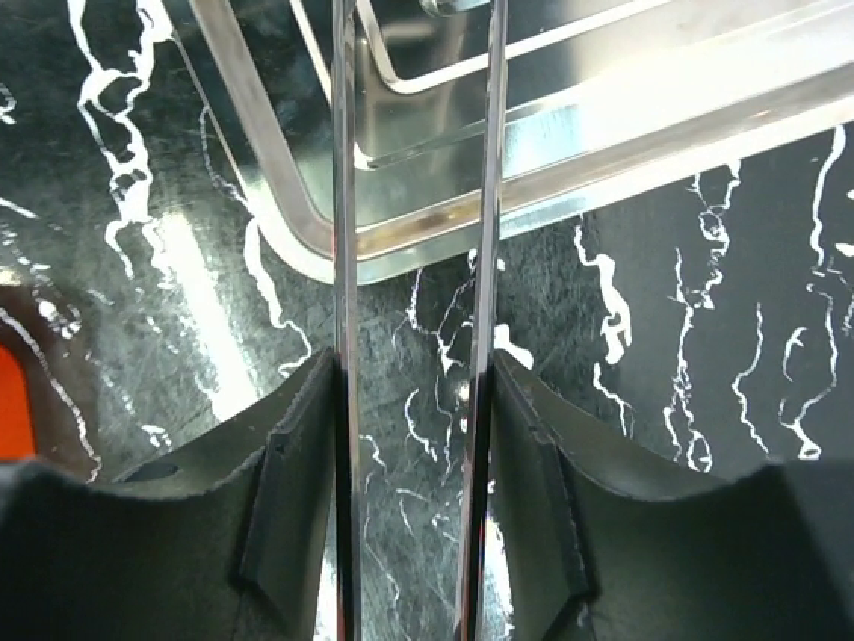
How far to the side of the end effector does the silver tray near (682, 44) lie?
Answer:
0.102 m right
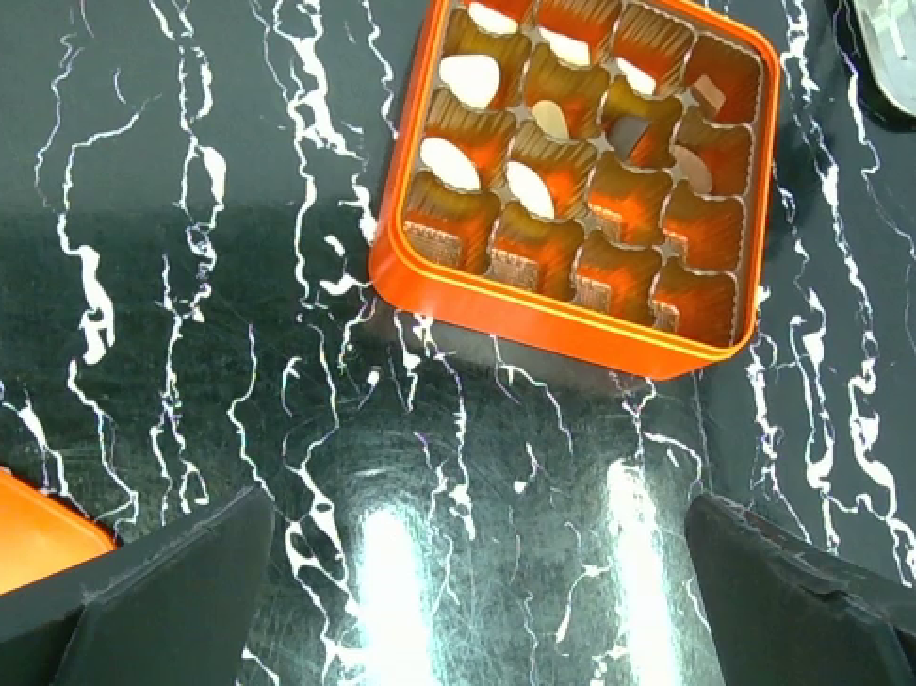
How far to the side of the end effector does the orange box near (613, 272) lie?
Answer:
0.065 m right
